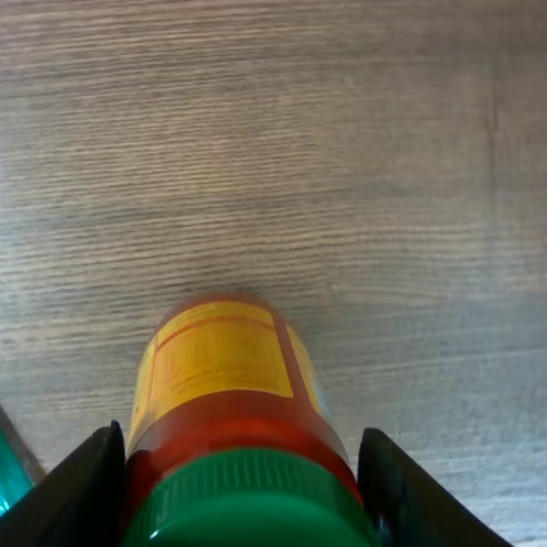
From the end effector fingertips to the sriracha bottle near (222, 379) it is 0.6 in.
